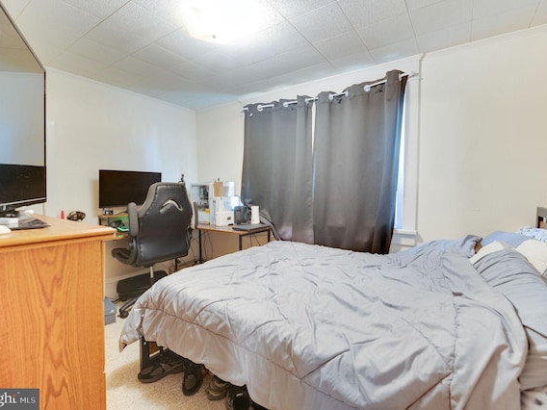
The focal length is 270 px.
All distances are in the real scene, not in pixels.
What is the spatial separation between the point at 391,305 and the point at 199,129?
3.75 meters

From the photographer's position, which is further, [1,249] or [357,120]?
[357,120]

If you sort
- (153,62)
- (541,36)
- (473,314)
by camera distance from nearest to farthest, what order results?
(473,314) < (541,36) < (153,62)

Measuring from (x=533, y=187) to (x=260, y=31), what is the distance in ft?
7.97

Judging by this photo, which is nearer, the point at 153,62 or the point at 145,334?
the point at 145,334

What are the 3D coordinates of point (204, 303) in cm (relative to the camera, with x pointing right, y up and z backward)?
(-34, -49, -136)

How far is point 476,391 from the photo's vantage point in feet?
2.47

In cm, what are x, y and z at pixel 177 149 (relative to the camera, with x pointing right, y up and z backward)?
(-139, 80, -397)

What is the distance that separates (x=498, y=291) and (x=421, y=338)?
0.50 metres

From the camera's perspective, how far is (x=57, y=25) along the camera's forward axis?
2.01 m

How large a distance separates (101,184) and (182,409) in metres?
2.51

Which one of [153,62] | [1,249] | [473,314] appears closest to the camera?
[1,249]

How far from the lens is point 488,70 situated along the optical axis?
217 cm

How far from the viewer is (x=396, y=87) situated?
245cm

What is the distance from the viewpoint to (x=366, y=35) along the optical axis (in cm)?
210

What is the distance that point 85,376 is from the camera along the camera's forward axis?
725 mm

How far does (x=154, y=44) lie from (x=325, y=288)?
2.32 metres

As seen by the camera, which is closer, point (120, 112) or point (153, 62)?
point (153, 62)

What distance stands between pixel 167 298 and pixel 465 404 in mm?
1365

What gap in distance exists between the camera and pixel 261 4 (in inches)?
68.4

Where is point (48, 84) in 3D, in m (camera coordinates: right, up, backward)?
(-2.21, 1.19, -2.73)

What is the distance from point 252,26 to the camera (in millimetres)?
1986

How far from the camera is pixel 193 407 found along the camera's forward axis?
149 centimetres
